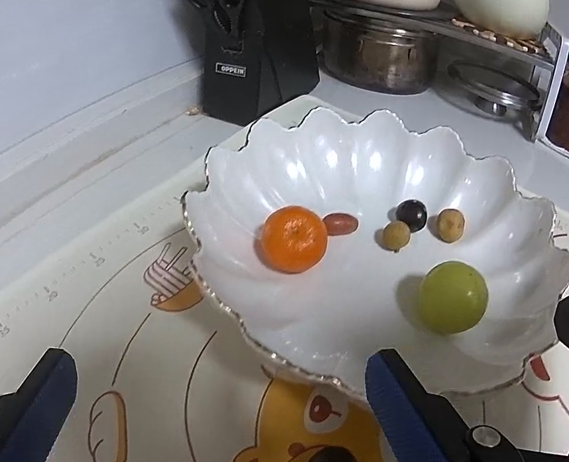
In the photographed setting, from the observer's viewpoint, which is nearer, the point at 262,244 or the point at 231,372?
the point at 231,372

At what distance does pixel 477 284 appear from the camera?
0.242 metres

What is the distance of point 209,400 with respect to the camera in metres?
0.232

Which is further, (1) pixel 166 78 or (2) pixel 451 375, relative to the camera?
(1) pixel 166 78

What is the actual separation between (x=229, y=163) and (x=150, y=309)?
0.128m

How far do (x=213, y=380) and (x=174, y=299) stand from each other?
0.242 ft

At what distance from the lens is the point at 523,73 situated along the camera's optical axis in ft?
1.997

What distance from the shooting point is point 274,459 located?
0.207 m

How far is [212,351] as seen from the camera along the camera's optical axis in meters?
0.258

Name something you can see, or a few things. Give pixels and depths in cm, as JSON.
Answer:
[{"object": "tangerine", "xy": [292, 238], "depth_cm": 28.2}, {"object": "cartoon-bear mat", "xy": [119, 368], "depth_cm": 24.1}, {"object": "white scalloped bowl", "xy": [358, 150], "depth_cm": 37.3}, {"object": "green round fruit", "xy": [452, 297], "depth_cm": 24.4}, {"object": "black knife block", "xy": [258, 25], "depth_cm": 40.6}, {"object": "dark grape", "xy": [411, 213], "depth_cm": 33.3}]

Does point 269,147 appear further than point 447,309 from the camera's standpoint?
Yes

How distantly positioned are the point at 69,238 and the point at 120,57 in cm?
21.8

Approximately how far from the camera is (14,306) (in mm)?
267

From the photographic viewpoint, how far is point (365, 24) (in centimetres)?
53.7

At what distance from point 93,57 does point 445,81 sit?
22.83 inches

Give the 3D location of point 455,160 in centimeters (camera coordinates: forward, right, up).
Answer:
(35.5, 16.2, 6.6)

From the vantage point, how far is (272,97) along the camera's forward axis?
0.479 metres

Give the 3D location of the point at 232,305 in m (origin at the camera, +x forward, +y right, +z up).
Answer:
(0.224, -0.029, -0.042)
